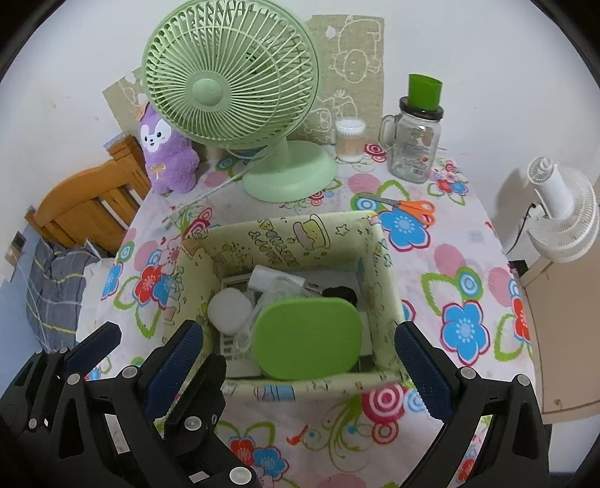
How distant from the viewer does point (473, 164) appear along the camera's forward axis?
44.8 cm

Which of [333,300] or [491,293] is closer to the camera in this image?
[333,300]

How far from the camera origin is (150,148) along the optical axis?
0.35 m

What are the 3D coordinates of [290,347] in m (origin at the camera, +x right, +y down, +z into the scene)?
(-0.006, 0.072, 0.176)

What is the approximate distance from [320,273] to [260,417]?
18.3 centimetres

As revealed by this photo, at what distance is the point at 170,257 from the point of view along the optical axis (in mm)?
342

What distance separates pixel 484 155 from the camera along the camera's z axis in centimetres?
41.7

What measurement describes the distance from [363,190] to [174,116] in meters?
0.31

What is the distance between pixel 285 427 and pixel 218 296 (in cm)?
16.1

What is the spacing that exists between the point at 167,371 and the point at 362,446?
218 mm

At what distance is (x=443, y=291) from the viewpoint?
0.823ft

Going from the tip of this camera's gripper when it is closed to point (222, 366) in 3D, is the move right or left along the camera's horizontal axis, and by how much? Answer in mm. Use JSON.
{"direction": "left", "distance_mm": 40}

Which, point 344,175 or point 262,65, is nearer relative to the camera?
point 262,65

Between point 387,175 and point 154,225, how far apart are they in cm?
45.5

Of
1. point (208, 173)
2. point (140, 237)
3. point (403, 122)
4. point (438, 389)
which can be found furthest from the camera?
point (208, 173)

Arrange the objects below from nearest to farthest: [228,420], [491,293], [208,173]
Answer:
1. [228,420]
2. [491,293]
3. [208,173]

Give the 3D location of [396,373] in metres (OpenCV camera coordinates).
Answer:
(0.067, 0.080, 0.134)

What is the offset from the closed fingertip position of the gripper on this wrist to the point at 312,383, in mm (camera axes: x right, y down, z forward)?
(9, 49, 10)

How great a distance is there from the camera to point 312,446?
18.1cm

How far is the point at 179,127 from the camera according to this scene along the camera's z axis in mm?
247

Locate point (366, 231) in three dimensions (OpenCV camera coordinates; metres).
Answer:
(0.066, -0.025, 0.219)

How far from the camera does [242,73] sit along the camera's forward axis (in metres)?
0.16

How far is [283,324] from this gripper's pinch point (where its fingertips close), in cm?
5.5

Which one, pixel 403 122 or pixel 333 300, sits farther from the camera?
pixel 403 122

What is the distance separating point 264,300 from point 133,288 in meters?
0.27

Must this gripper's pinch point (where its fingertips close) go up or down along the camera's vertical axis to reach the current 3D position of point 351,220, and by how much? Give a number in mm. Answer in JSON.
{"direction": "up", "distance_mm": 72}

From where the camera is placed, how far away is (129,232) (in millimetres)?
400
